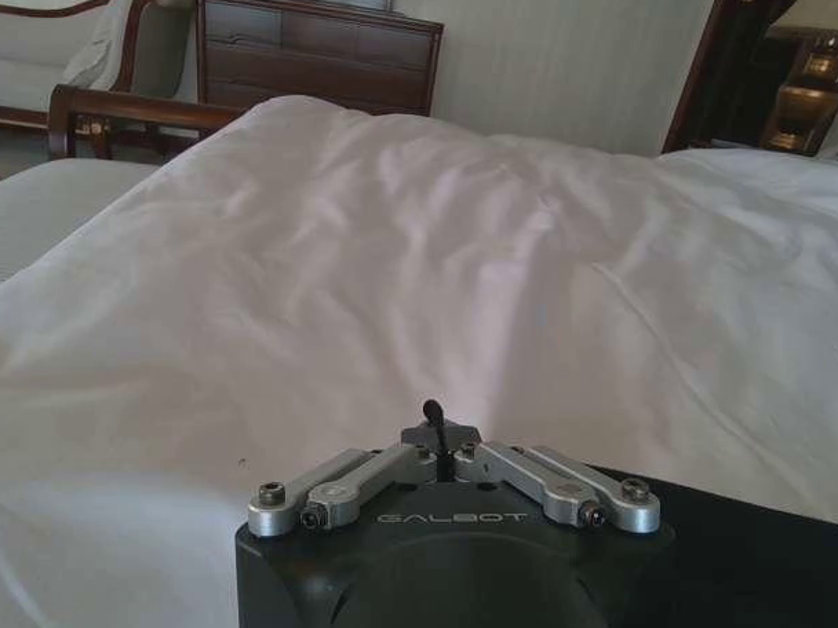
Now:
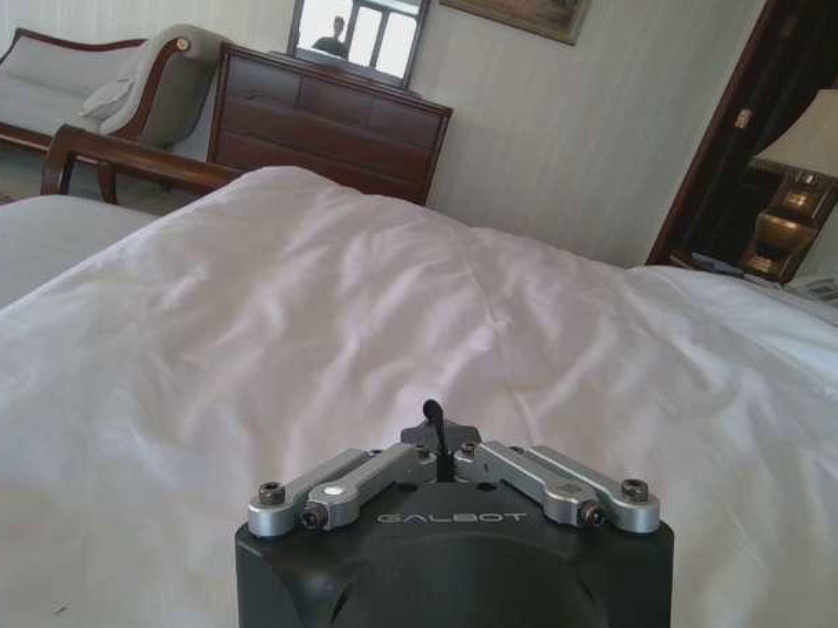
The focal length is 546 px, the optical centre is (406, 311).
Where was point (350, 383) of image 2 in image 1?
[430, 268]
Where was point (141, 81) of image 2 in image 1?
[118, 39]
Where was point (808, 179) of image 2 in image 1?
[830, 41]
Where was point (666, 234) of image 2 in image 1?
[678, 126]
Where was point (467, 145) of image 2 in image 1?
[461, 62]
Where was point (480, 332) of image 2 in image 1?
[538, 216]
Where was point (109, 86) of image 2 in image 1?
[86, 50]
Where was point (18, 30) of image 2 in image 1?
out of view
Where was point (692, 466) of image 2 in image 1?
[783, 309]
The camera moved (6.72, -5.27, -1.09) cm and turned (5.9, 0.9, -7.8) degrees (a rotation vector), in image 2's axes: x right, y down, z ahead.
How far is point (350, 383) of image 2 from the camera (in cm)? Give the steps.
Same point in image 1: (430, 268)
Lens distortion: small
Corrected for the turn = (430, 268) rotated by (-5.9, -0.9, 7.8) degrees = (423, 327)
Shift in x = 423 - 350 = 73 px
Pixels from centre = 423 - 406 = 17 px
Depth = (focal length * move right - pixels from centre * move ahead) / shift = (546 * 6.72 - 17 * (-1.09)) / 73 = (3669.12 - (-18.53)) / 73 = 3687.65 / 73 = 50.5 cm
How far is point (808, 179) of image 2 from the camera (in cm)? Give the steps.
Same point in image 1: (830, 41)
Lens distortion: small
Corrected for the turn = (830, 41) rotated by (-5.9, -0.9, 7.8) degrees = (828, 166)
Shift in x = 828 - 808 = 20 px
Pixels from centre = 828 - 406 = 422 px
Depth = (focal length * move right - pixels from centre * move ahead) / shift = (546 * 6.72 - 422 * (-1.09)) / 20 = (3669.12 - (-459.98)) / 20 = 4129.1 / 20 = 206.5 cm
